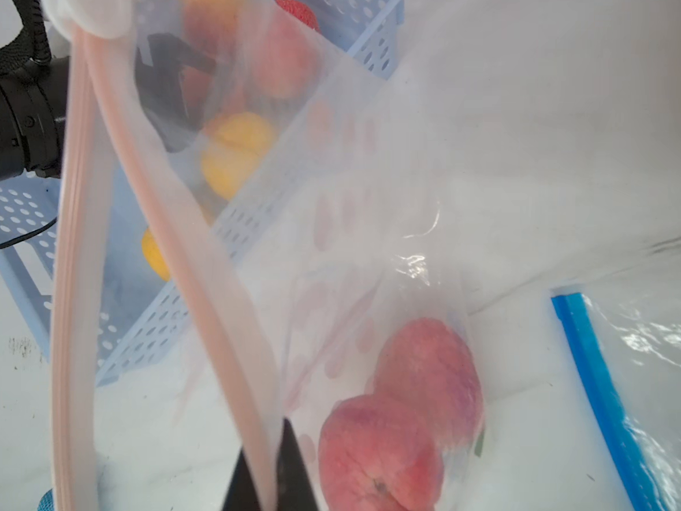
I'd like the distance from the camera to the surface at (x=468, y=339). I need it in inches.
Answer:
10.9 inches
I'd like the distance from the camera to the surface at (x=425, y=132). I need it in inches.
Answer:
11.7 inches
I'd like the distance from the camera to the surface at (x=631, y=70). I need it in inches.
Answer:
11.0 inches
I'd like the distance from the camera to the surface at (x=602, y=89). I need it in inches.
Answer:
11.0 inches
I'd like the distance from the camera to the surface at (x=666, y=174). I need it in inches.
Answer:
10.6 inches
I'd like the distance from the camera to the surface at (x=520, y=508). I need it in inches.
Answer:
10.4 inches
